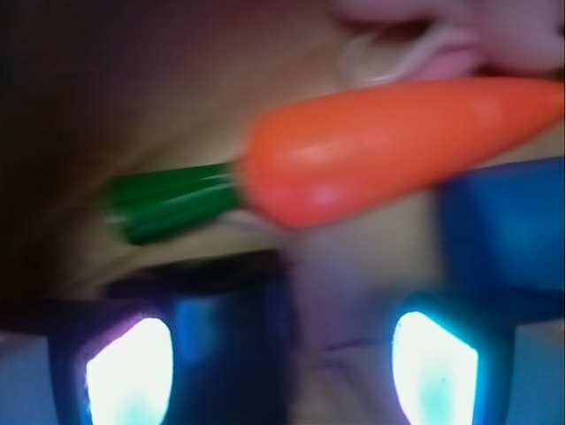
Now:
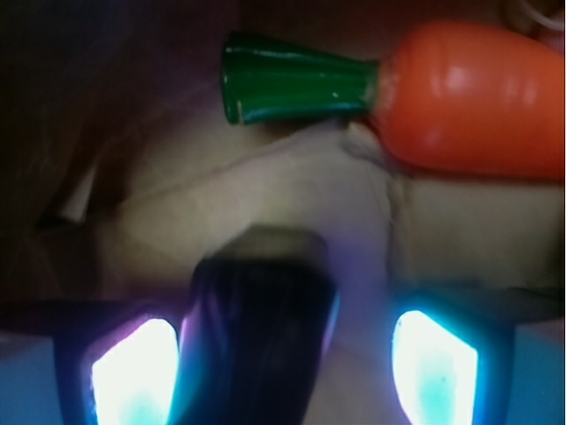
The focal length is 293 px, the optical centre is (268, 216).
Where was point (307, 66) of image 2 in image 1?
moved
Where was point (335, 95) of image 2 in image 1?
moved
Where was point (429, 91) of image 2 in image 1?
moved
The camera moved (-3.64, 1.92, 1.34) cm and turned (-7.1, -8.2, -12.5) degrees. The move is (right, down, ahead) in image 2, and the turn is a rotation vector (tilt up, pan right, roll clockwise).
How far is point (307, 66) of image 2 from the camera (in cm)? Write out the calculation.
Same point in image 1: it moved, so can't triangulate
Estimated depth ≈ 6.7 cm
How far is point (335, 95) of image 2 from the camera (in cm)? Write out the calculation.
Same point in image 1: it moved, so can't triangulate
Estimated depth ≈ 6.7 cm
